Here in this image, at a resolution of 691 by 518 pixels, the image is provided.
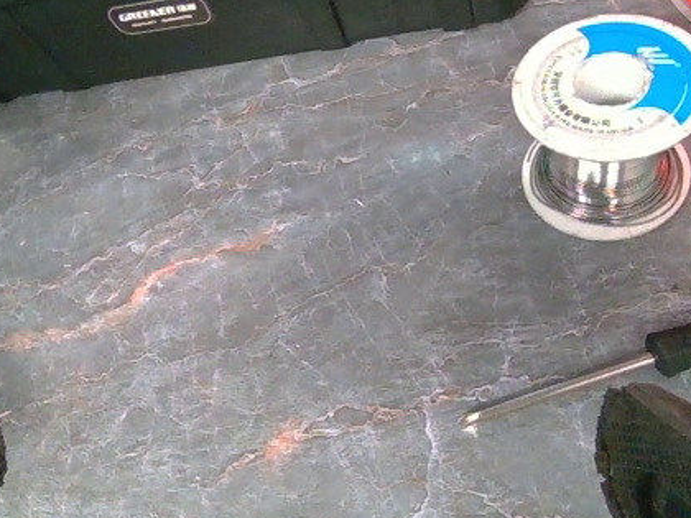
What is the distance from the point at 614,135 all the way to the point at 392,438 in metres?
0.14

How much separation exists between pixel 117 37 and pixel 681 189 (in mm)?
296

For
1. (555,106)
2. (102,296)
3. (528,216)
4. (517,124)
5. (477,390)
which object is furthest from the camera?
(102,296)

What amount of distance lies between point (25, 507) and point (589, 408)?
9.66 inches

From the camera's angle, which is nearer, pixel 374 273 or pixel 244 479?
pixel 244 479

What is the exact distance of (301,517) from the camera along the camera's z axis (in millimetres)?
255

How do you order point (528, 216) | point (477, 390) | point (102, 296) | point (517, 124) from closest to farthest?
point (477, 390) < point (528, 216) < point (517, 124) < point (102, 296)

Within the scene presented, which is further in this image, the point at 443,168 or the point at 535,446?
the point at 443,168

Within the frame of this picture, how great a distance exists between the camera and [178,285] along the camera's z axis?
12.52 inches

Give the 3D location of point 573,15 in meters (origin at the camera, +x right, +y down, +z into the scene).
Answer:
(0.113, -0.121, 0.322)

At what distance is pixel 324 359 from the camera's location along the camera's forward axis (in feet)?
0.92

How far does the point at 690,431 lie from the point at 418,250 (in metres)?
0.21

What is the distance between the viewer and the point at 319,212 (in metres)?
0.31

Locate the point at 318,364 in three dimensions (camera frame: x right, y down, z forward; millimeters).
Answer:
(-12, 45, 280)

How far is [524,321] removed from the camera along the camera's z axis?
0.26 meters

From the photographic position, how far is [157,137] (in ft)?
1.21

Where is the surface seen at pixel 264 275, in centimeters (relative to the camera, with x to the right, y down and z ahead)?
(-3.9, 0.8, 30.7)

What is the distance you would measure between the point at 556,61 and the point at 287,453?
18.5 centimetres

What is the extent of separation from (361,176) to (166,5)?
0.14 m

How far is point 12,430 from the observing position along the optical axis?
1.008ft

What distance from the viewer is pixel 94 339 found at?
31.8 cm

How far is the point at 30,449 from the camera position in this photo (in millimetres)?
300

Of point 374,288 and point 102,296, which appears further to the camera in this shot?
point 102,296
